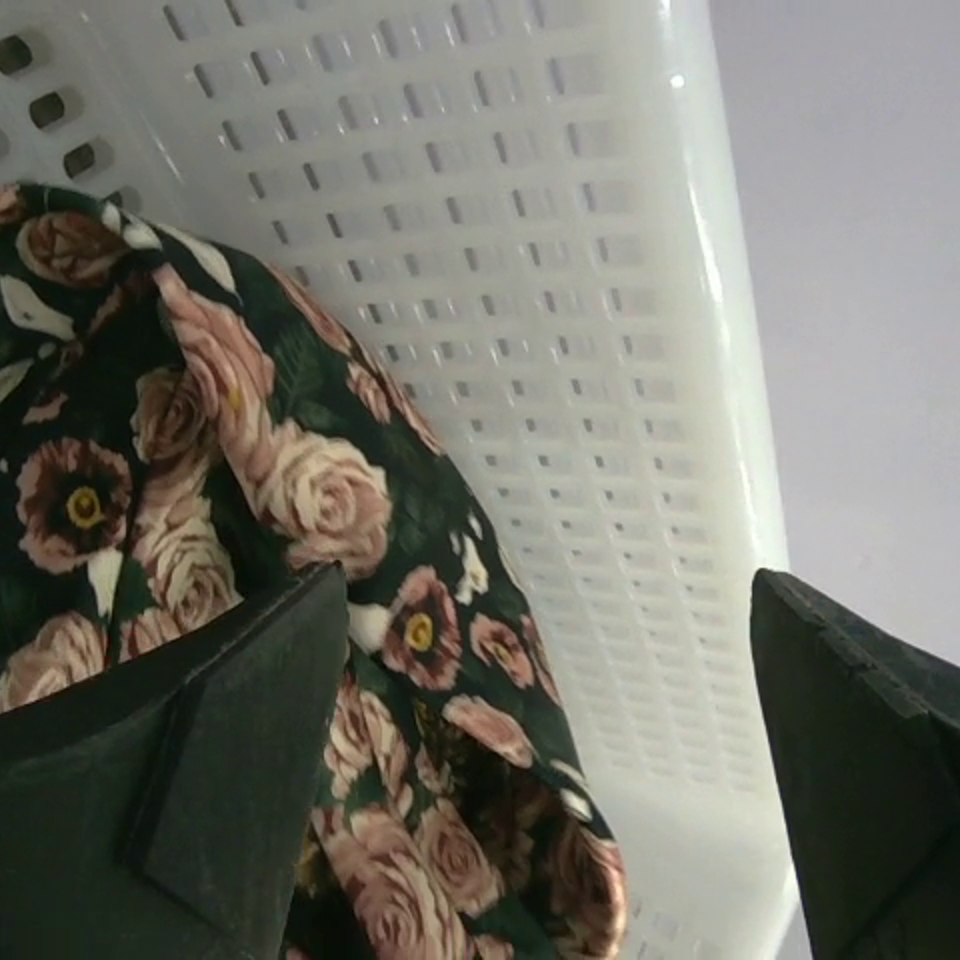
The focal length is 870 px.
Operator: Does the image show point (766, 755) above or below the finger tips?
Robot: below
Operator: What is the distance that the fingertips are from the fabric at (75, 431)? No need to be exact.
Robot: 8 cm
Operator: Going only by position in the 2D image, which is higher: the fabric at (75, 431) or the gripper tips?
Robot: the fabric at (75, 431)
